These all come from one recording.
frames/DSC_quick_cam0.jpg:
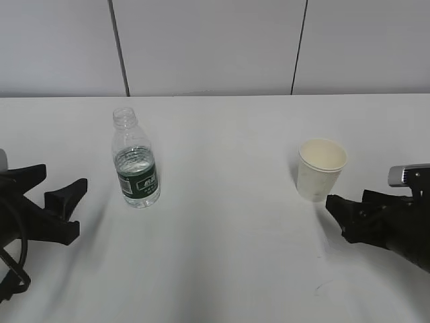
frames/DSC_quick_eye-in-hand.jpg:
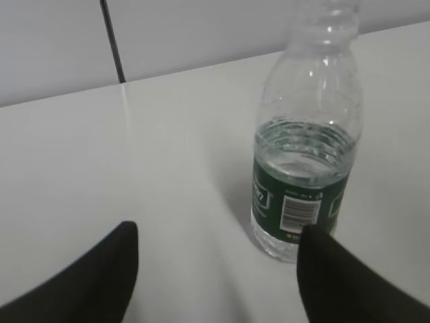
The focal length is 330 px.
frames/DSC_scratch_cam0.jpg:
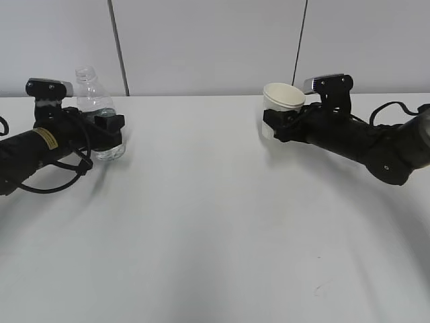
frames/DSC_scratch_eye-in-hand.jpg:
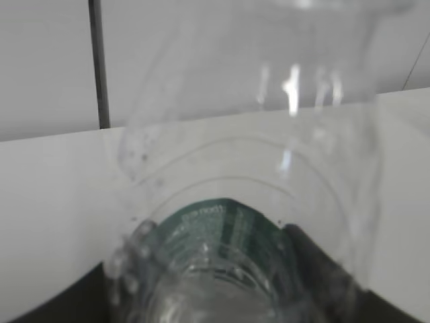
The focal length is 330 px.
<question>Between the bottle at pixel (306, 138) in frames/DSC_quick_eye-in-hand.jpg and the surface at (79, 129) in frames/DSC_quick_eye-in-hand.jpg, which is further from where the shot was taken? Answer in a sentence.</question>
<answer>Of the surface at (79, 129) in frames/DSC_quick_eye-in-hand.jpg and the bottle at pixel (306, 138) in frames/DSC_quick_eye-in-hand.jpg, the more distant from the viewpoint is the surface at (79, 129) in frames/DSC_quick_eye-in-hand.jpg.</answer>
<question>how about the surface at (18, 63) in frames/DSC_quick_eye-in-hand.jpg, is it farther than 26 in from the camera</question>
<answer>Nope.</answer>
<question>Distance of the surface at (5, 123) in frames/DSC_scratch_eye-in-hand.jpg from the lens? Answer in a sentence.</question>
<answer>The distance from the camera to the surface at (5, 123) in frames/DSC_scratch_eye-in-hand.jpg is 10.2 in.</answer>
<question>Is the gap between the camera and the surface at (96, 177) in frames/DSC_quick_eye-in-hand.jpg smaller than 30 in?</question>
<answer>Yep.</answer>
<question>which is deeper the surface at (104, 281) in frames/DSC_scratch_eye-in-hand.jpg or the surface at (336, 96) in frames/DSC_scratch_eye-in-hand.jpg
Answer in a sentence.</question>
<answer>Between the surface at (104, 281) in frames/DSC_scratch_eye-in-hand.jpg and the surface at (336, 96) in frames/DSC_scratch_eye-in-hand.jpg, the object deeper in the scene is the surface at (336, 96) in frames/DSC_scratch_eye-in-hand.jpg.</answer>
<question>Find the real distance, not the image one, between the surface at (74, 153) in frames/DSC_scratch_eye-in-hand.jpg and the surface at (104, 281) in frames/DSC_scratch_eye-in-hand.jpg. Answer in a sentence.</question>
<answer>The 3D distance between the surface at (74, 153) in frames/DSC_scratch_eye-in-hand.jpg and the surface at (104, 281) in frames/DSC_scratch_eye-in-hand.jpg comes to 7.5 in.</answer>
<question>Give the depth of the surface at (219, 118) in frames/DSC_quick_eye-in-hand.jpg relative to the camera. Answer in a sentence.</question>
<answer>The camera sees the surface at (219, 118) in frames/DSC_quick_eye-in-hand.jpg at a depth of 15.2 in.</answer>
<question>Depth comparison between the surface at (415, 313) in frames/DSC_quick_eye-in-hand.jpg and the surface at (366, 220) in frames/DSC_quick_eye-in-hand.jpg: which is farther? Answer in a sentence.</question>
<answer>Out of the surface at (415, 313) in frames/DSC_quick_eye-in-hand.jpg and the surface at (366, 220) in frames/DSC_quick_eye-in-hand.jpg, the one further from the camera is the surface at (366, 220) in frames/DSC_quick_eye-in-hand.jpg.</answer>
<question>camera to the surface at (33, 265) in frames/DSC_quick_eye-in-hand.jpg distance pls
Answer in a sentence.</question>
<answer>Measured from the camera, the surface at (33, 265) in frames/DSC_quick_eye-in-hand.jpg is 9.4 in away.</answer>
